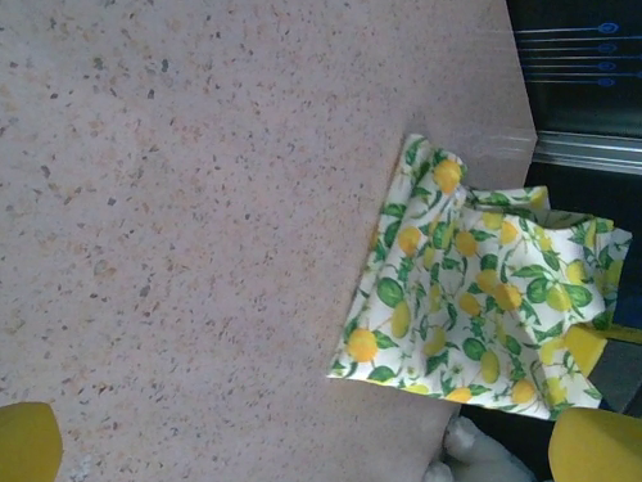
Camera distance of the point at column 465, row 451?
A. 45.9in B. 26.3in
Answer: B.
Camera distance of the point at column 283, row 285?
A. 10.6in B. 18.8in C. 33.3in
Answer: A.
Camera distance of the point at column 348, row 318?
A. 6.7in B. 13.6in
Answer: B.
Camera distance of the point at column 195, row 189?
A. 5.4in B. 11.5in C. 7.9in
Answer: C.
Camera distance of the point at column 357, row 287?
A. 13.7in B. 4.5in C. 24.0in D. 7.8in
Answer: A.
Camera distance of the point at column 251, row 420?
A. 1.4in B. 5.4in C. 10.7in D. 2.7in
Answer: C.
